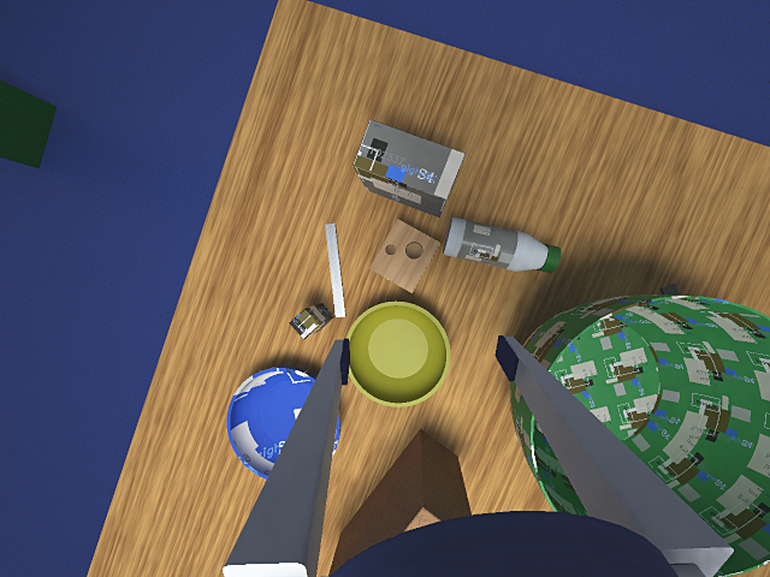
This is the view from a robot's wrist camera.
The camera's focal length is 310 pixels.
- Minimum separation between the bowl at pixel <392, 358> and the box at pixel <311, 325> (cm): 2.7 centimeters
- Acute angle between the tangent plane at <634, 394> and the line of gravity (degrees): 90°
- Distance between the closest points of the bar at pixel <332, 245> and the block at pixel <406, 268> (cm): 3.8 centimeters
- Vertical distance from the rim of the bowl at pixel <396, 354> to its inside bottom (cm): 3.0 centimeters
